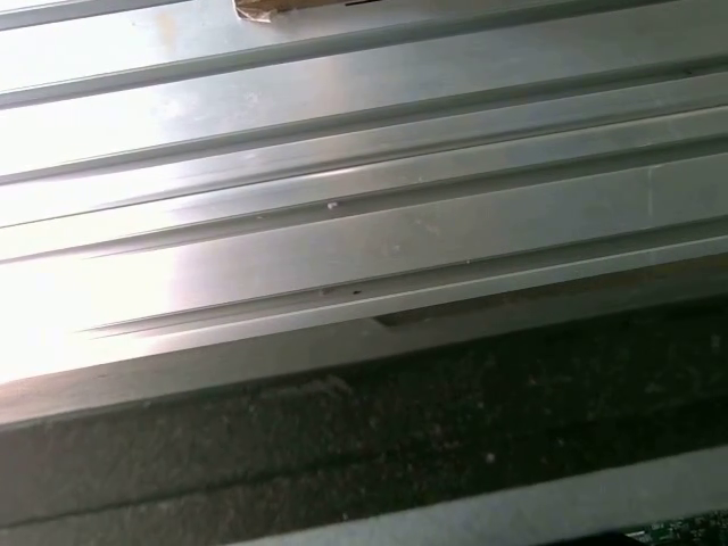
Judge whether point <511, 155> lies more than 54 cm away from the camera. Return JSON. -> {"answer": false}
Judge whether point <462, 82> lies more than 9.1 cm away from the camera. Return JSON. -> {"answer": true}
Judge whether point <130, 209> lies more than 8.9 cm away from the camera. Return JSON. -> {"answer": true}
